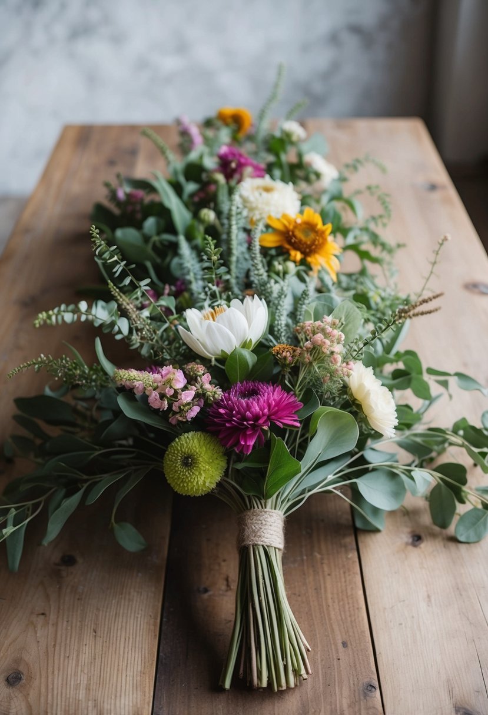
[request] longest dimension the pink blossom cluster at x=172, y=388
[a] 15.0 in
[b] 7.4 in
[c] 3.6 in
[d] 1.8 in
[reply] [c]
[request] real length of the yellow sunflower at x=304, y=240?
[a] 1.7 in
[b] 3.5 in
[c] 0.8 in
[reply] [b]
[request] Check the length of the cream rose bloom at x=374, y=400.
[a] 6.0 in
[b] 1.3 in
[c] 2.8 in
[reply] [c]
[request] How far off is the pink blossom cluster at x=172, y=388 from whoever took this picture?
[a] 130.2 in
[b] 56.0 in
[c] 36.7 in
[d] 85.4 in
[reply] [c]
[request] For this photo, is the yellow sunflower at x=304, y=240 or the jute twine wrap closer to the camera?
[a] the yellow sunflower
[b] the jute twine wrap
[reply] [b]
